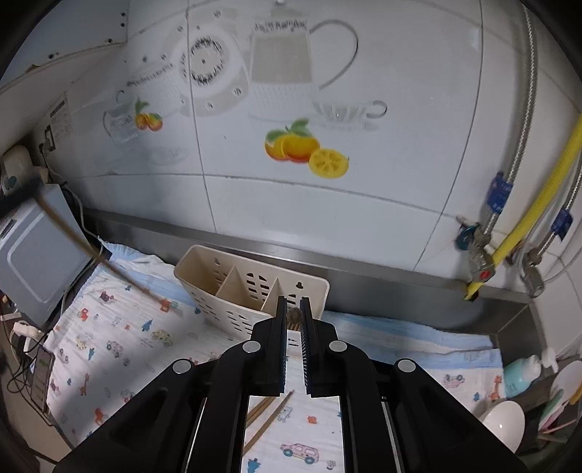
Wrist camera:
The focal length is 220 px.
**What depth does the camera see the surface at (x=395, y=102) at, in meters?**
0.172 m

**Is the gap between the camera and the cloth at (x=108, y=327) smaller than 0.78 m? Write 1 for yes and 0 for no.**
1

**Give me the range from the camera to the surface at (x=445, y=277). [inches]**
11.8 in

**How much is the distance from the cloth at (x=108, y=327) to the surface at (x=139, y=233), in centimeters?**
21.7 cm

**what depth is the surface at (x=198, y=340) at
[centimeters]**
33.9 cm

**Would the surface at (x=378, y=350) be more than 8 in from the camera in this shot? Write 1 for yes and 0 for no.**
1

